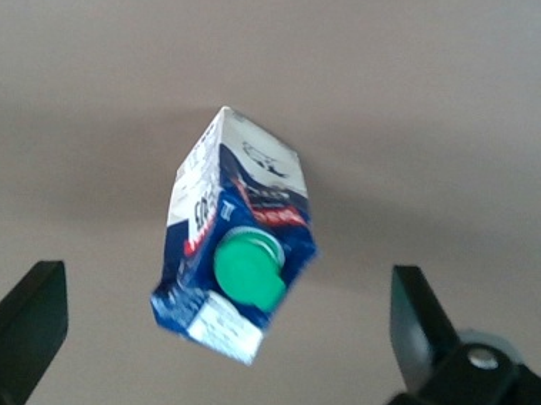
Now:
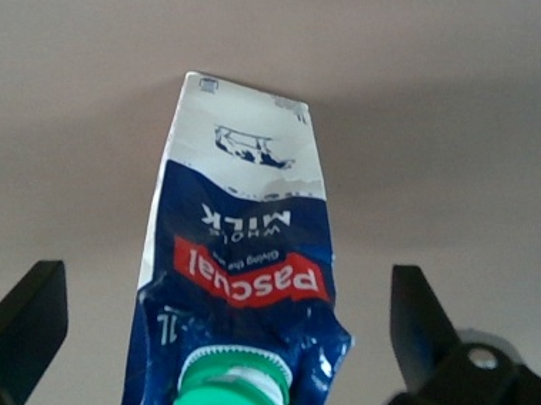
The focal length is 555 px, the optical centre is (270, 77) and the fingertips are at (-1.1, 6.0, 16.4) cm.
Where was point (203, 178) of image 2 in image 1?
[237, 161]
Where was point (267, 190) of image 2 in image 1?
[272, 183]
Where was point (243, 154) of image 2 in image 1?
[257, 161]
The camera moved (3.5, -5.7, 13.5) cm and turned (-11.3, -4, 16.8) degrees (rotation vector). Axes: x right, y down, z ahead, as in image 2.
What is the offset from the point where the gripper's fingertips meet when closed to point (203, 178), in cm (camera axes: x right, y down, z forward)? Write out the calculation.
Same point in image 1: (237, 161)
Lens distortion: small
With the camera's turn undone = (237, 161) rotated by (11.3, 4, -16.8) degrees = (285, 53)
Disparity in y = 53 − 178 = -125 px
Pixels from centre = 53 − 77 = -24 px
Depth = (focal length × move down − pixels from centre × move ahead) / disparity = (555 × (-5.7) − (-24) × 13.5) / (-125) = (-3163.5 − (-324)) / (-125) = -2839.5 / (-125) = 22.7 cm
Right of the camera = (x − centre x) × depth / focal length = (203 − 270) × 22.7 / 555 = -2.7 cm
Down from the camera = (y − centre y) × depth / focal length = (178 − 77) × 22.7 / 555 = 4.1 cm
Offset = (right, down, depth) − fingertips = (-2.7, 4.1, 22.7) − (-1.1, 6.0, 16.4) = (-1.6, -1.9, 6.3) cm
Between the fingers? no
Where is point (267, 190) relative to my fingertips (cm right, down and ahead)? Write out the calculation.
Same point in image 1: (272, 183)
Lens distortion: small
With the camera's turn undone = (272, 183) rotated by (11.3, 4, -16.8) degrees = (324, 63)
Disparity in y = 63 − 190 = -127 px
Pixels from centre = 63 − 77 = -14 px
Depth = (focal length × move down − pixels from centre × move ahead) / disparity = (555 × (-5.7) − (-14) × 13.5) / (-127) = (-3163.5 − (-189)) / (-127) = -2974.5 / (-127) = 23.4 cm
Right of the camera = (x − centre x) × depth / focal length = (267 − 270) × 23.4 / 555 = -0.1 cm
Down from the camera = (y − centre y) × depth / focal length = (190 − 77) × 23.4 / 555 = 4.8 cm
Offset = (right, down, depth) − fingertips = (-0.1, 4.8, 23.4) − (-1.1, 6.0, 16.4) = (1.0, -1.2, 7.0) cm
Between the fingers? no
